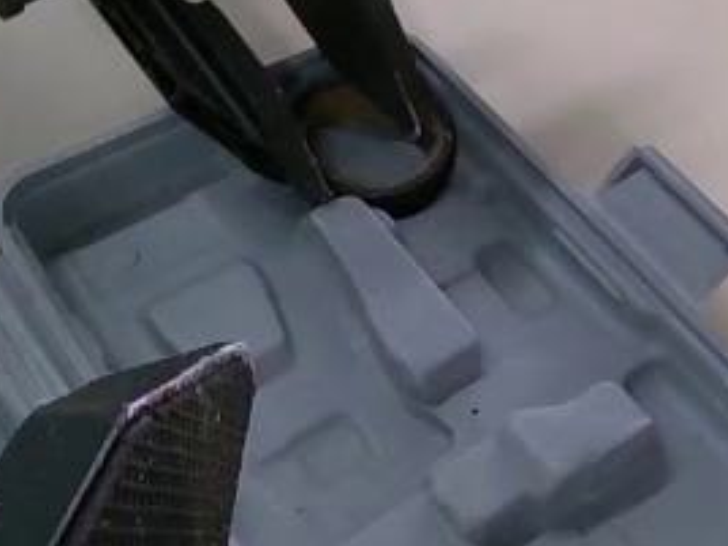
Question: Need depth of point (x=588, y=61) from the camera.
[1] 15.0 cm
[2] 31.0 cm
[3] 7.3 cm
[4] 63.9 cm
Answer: 2

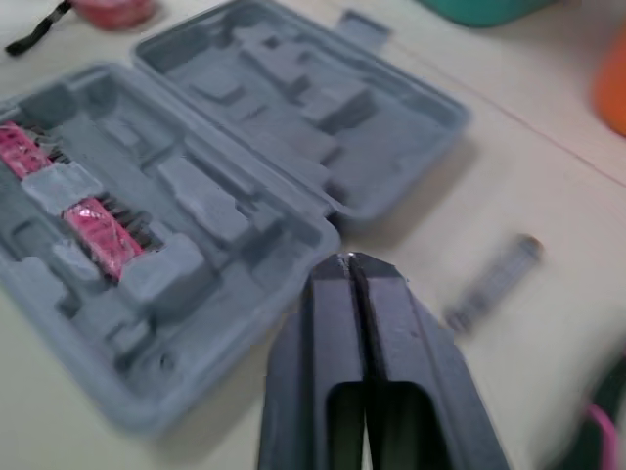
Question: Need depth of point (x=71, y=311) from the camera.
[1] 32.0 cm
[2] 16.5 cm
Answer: 2

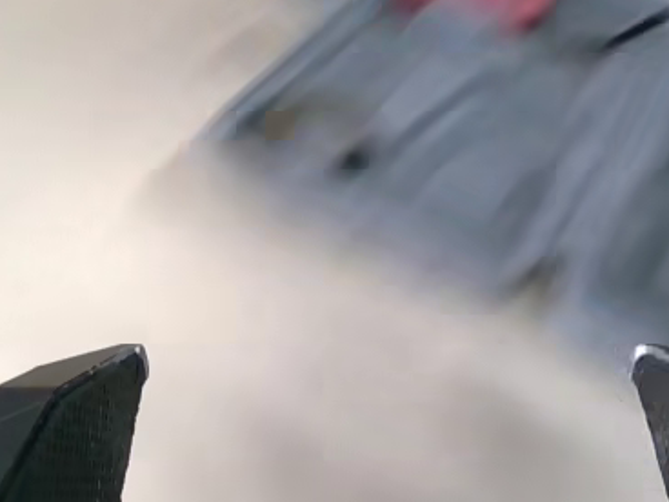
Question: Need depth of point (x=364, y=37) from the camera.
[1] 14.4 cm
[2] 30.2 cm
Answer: 2

